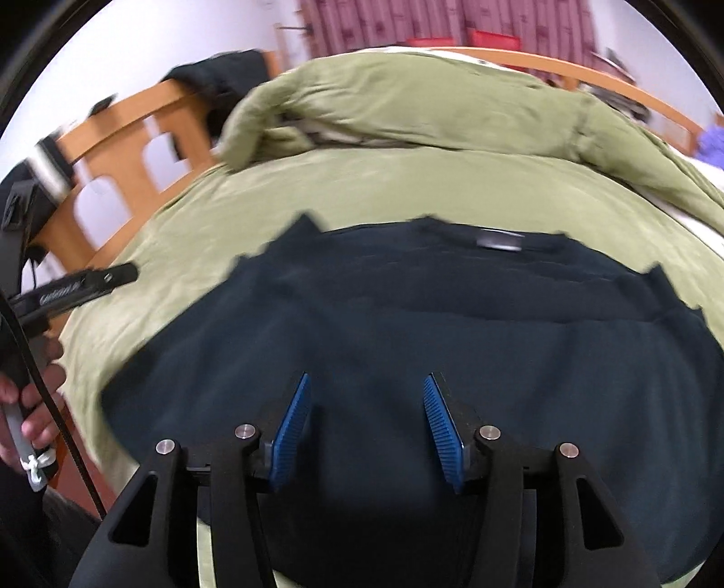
Looking at this photo, would you say the spot at pixel (567,154) is nearer to the camera than the spot at pixel (538,239)? Yes or no?
No
What depth does the camera see the spot at pixel (229,237) at? A rough figure will do.
Approximately 39 cm
Give the 3D distance separating the spot at pixel (374,170) and the spot at pixel (216,97). A rough figure will do.
Approximately 57 cm
How far away from the viewer does the spot at pixel (382,248) sit? A rough figure will do.
Approximately 28 cm
I need to know if the spot at pixel (393,121) is closer than 30 cm to the camera. Yes or no?
No
